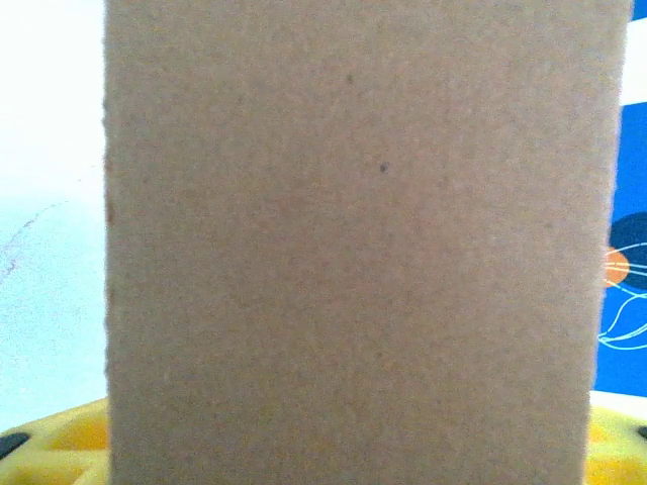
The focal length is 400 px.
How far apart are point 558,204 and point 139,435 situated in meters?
0.056

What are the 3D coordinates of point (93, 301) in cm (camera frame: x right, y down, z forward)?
(-12.0, 3.1, 20.6)

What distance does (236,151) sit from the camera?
0.044 m

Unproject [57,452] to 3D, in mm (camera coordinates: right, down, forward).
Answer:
(-41, 32, 60)

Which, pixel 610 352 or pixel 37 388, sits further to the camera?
pixel 610 352

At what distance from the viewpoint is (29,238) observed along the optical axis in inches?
7.15

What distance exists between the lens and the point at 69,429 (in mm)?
66

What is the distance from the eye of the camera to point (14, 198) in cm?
17.7

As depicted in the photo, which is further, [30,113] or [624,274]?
[624,274]

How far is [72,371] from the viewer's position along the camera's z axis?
195 mm

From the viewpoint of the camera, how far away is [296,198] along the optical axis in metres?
0.045

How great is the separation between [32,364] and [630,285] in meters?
0.693

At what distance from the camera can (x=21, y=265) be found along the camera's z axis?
179 mm

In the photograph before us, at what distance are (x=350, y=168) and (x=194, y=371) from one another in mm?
30

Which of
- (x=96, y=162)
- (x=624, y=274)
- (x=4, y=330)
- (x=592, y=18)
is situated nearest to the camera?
(x=592, y=18)

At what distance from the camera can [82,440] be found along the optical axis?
0.068 m

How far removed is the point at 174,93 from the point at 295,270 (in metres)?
0.024

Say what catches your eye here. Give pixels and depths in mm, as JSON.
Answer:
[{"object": "cardboard", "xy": [354, 243], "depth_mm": 45}]
